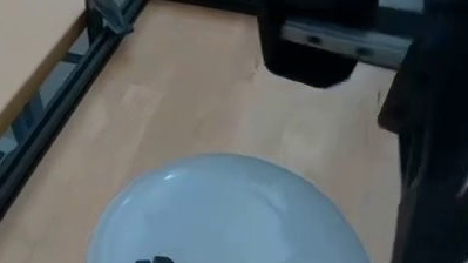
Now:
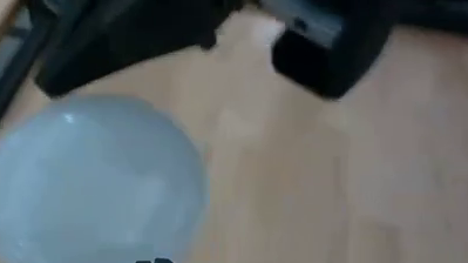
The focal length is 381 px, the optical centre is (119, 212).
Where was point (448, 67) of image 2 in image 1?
out of view
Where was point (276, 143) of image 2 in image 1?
[343, 170]
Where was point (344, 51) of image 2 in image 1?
moved
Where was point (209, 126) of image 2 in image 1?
[269, 150]
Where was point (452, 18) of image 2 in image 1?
out of view
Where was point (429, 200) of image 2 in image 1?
out of view
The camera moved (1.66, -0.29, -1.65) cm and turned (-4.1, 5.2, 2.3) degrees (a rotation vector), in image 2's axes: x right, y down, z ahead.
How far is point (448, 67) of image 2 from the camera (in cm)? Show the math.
In image 1: out of view, so can't triangulate
Depth by eye ≈ 43.0 cm
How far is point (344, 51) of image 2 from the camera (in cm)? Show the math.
In image 1: it moved, so can't triangulate
Depth by eye ≈ 13.4 cm
